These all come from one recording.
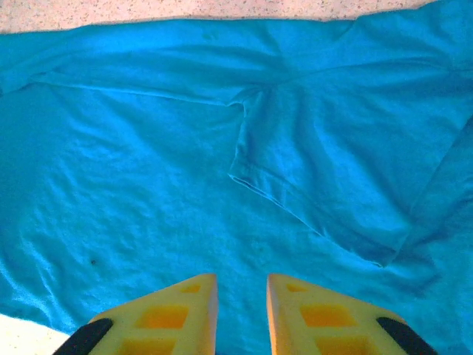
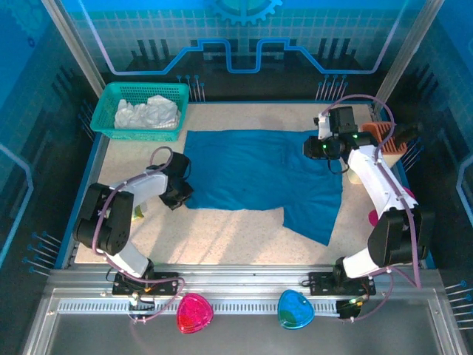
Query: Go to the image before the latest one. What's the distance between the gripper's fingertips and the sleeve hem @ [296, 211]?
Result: About 174 mm.
